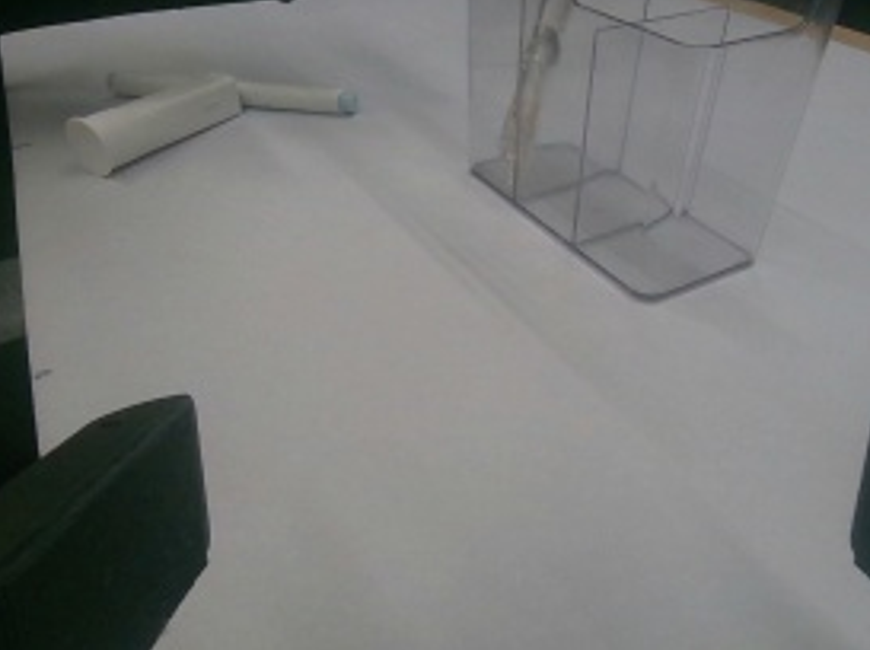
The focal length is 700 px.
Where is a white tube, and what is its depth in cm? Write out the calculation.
Pixel: (116, 135)
Opposite edges: (147, 95), (162, 144)
Size in the image = √((162 - 147)² + (144 - 95)²) = 51 px
Real size ≈ 2.4 cm
Distance = focal length × real size / size in the image = 700 × 2.4 / 51 = 32.9 cm
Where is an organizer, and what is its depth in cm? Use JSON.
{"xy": [642, 87], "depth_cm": 20.7}
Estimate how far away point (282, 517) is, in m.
0.179
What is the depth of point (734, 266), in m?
0.259
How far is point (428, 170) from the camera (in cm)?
32.5
